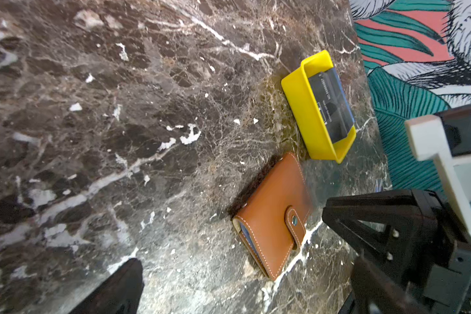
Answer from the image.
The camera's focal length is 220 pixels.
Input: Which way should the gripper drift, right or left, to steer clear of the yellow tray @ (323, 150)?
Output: Left
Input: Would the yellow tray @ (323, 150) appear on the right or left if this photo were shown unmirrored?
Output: Right
